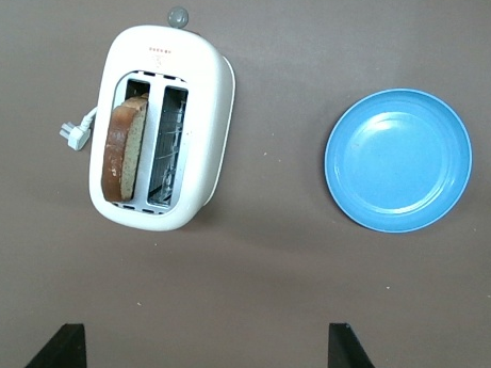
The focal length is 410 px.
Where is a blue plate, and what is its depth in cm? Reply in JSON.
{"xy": [397, 149], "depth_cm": 57.4}
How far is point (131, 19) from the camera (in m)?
0.585
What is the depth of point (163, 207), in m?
0.456
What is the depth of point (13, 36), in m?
0.601
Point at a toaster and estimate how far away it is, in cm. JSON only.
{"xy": [170, 64], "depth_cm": 43.0}
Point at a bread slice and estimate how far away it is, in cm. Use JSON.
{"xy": [128, 118], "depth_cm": 39.2}
